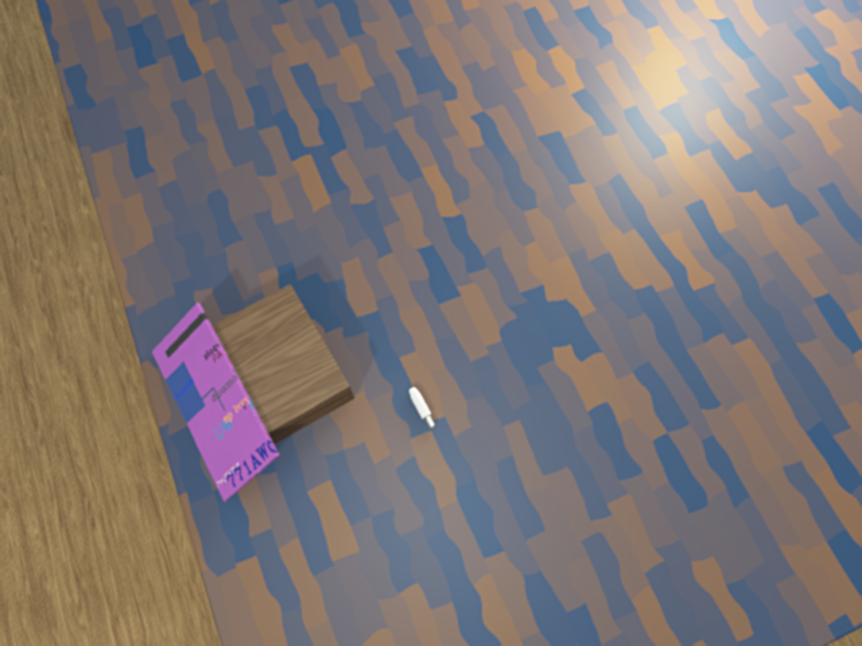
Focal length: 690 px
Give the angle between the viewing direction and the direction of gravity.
22 deg
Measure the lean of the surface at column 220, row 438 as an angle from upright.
55 deg
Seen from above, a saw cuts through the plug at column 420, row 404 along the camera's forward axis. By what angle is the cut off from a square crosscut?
62 deg
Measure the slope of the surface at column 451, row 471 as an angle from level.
0 deg
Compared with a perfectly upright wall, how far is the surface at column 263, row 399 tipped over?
90 deg
